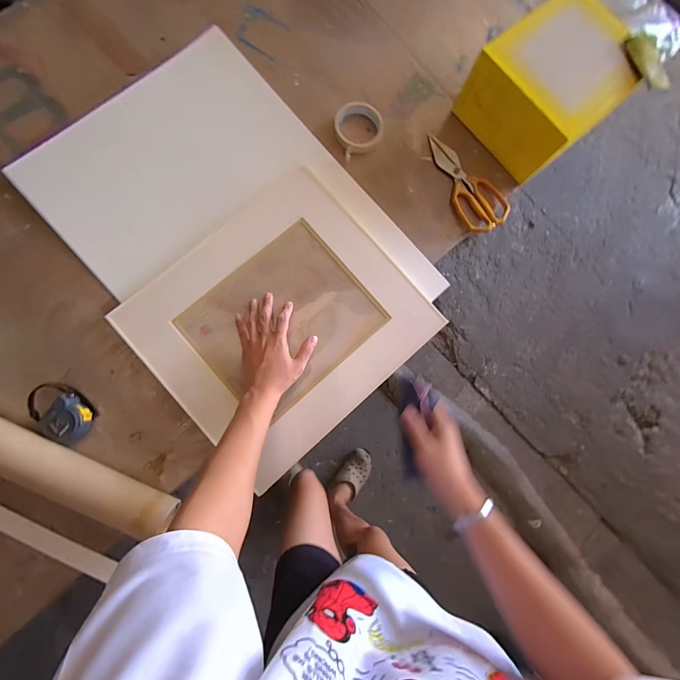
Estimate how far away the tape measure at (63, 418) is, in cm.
50.0
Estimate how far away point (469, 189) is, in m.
0.619
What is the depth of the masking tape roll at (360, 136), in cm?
61.4
